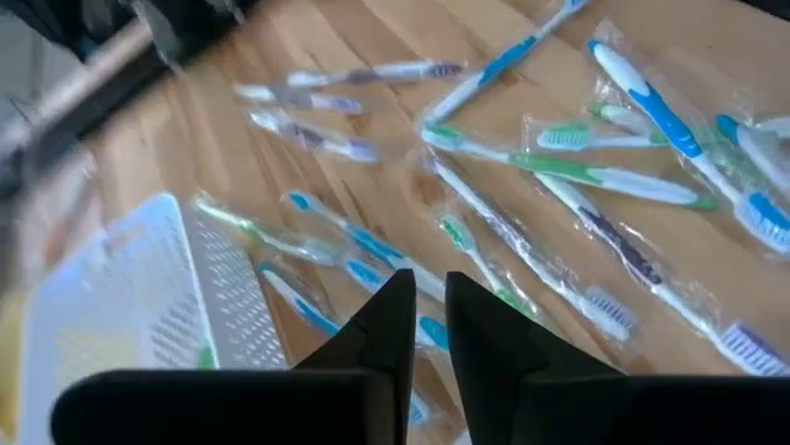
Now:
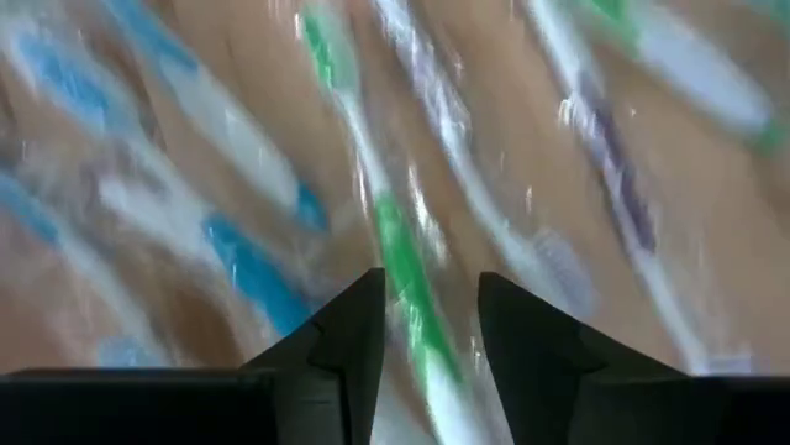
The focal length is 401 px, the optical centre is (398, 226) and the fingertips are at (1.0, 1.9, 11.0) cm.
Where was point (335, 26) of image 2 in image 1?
[458, 222]
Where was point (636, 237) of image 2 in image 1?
[647, 278]
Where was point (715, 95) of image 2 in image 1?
[656, 195]
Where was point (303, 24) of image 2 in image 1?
[444, 226]
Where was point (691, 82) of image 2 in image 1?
[639, 193]
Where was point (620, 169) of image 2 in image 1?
[620, 243]
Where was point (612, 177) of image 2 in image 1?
[615, 245]
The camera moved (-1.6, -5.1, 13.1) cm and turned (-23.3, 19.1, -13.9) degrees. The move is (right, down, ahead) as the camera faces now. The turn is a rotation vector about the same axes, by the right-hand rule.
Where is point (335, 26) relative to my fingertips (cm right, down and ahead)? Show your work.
In image 1: (458, 222)
Lens distortion: small
Without the rotation = (458, 222) rotated by (23.3, -19.1, 13.9) degrees = (342, 47)
Shift in y = 47 - 26 = 21 px
Pixels from centre = 47 - 226 = -179 px
Depth = (focal length · move down - pixels from centre · move ahead) / shift = (401 · (-5.1) - (-179) · 13.1) / 21 = (-2045.1 - (-2344.9)) / 21 = 299.8 / 21 = 14.3 cm
Right of the camera = (x - centre x) · depth / focal length = (335 - 398) · 14.3 / 401 = -2.2 cm
Down from the camera = (y - centre y) · depth / focal length = (26 - 226) · 14.3 / 401 = -7.1 cm
From the fingertips = (right, down, depth) - fingertips = (-2.2, -7.1, 14.3) - (1.0, 1.9, 11.0) = (-3.2, -9.0, 3.3) cm
Between the fingers? no
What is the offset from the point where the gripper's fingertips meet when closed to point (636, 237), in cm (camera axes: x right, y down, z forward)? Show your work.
In image 1: (647, 278)
Lens distortion: small
Without the rotation = (647, 278) rotated by (23.3, -19.1, 13.9) degrees = (491, 153)
Shift in x = 491 - 636 = -145 px
Pixels from centre = 491 - 398 = 93 px
Depth = (focal length · move right - pixels from centre · move ahead) / shift = (401 · (-1.6) - 93 · 13.1) / (-145) = (-641.6 - 1218.3) / (-145) = -1859.9 / (-145) = 12.8 cm
Right of the camera = (x - centre x) · depth / focal length = (636 - 398) · 12.8 / 401 = 7.6 cm
Down from the camera = (y - centre y) · depth / focal length = (237 - 226) · 12.8 / 401 = 0.4 cm
From the fingertips = (right, down, depth) - fingertips = (7.6, 0.4, 12.8) - (1.0, 1.9, 11.0) = (6.6, -1.5, 1.8) cm
Between the fingers? no
